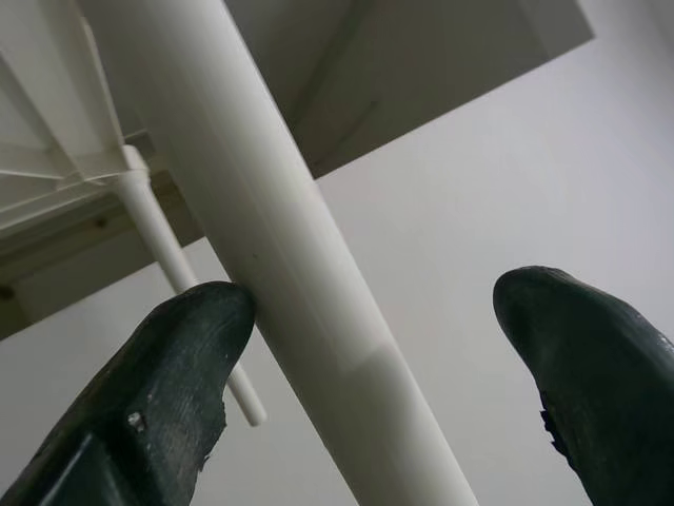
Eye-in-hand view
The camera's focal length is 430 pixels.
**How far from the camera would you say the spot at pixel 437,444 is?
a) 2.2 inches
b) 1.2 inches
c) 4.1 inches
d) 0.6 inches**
c

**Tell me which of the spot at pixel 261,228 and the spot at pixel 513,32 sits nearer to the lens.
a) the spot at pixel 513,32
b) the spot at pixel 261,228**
b

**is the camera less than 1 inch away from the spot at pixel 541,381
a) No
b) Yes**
a

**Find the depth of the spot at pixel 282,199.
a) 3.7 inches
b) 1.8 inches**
a

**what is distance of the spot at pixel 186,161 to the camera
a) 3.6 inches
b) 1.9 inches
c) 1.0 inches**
a

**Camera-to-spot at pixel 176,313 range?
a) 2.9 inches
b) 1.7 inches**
a

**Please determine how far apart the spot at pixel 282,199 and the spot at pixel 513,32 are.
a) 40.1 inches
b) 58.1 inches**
a

